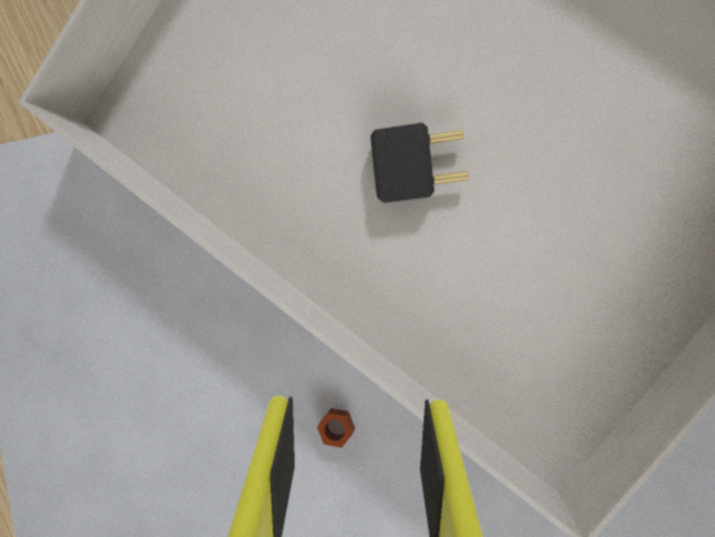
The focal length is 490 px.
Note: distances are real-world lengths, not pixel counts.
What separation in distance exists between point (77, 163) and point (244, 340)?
133mm

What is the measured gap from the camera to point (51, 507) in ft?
0.910

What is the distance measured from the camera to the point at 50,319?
273 millimetres

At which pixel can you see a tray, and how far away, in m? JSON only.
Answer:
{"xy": [469, 273], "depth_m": 0.236}

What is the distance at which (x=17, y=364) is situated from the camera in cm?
27.7

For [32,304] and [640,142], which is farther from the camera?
[32,304]

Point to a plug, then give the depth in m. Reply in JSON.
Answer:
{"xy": [408, 162], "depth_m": 0.223}

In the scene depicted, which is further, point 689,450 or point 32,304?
point 32,304

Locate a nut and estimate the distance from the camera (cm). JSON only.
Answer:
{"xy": [332, 436], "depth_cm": 24.7}

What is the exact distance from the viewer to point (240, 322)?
257 mm

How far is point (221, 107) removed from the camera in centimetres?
25.1

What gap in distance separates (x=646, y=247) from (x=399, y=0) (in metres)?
0.164

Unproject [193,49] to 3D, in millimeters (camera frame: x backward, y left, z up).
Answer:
(-252, 84, 112)

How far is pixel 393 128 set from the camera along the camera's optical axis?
0.225 m

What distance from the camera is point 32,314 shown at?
27.5 centimetres

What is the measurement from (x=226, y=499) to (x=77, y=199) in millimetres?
181

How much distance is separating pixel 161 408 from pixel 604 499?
21.8 centimetres

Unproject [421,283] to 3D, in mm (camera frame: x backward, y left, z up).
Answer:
(-239, -31, -7)

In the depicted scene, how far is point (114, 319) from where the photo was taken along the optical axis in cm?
26.8

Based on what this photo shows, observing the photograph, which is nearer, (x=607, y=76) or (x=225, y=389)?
(x=607, y=76)
